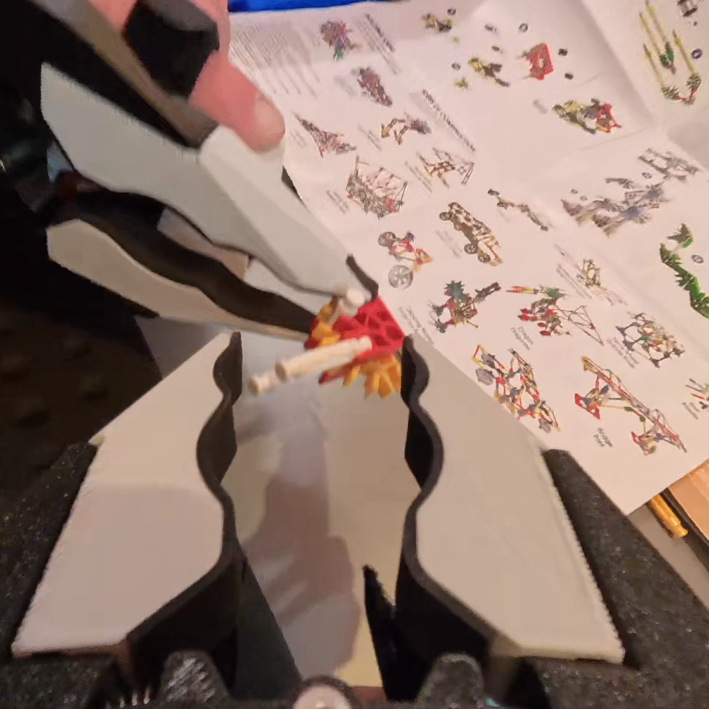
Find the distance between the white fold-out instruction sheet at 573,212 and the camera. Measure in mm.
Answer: Approx. 332 mm.
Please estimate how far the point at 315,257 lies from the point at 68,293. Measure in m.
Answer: Approx. 0.134 m.
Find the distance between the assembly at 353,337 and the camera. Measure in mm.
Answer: Approx. 159 mm.
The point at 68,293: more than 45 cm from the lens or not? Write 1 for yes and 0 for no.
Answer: 0
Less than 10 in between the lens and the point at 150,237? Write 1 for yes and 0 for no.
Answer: 1
